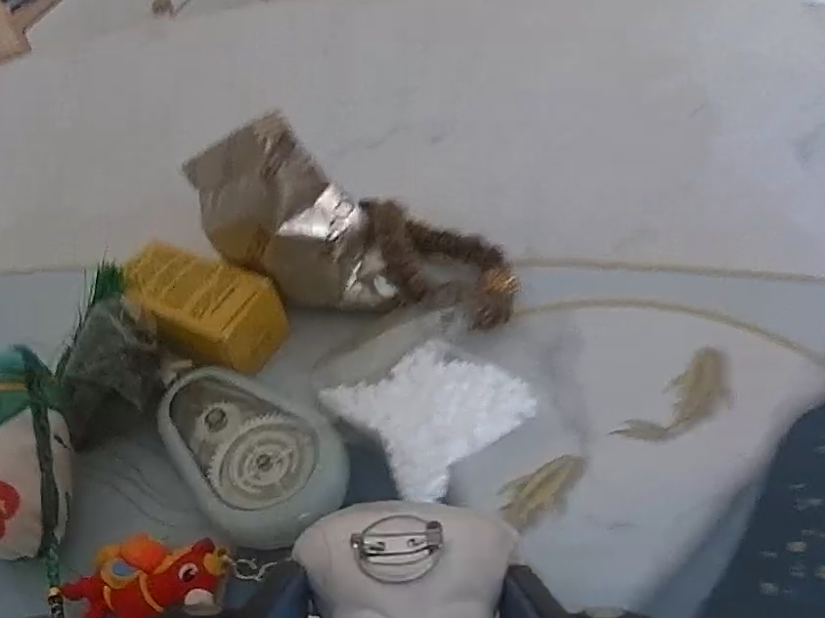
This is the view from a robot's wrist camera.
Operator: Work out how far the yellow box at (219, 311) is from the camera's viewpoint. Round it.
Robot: approx. 26 centimeters
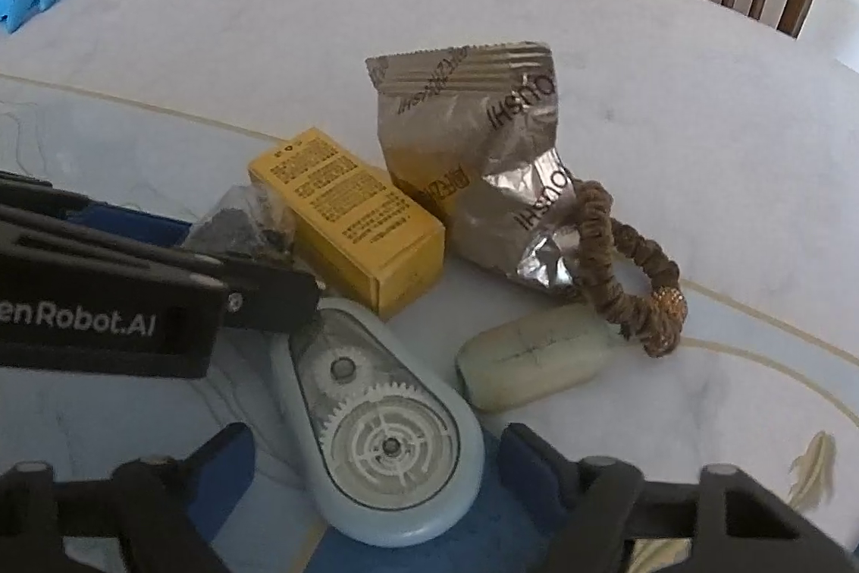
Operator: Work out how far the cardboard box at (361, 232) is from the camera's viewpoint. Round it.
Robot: approx. 18 centimeters
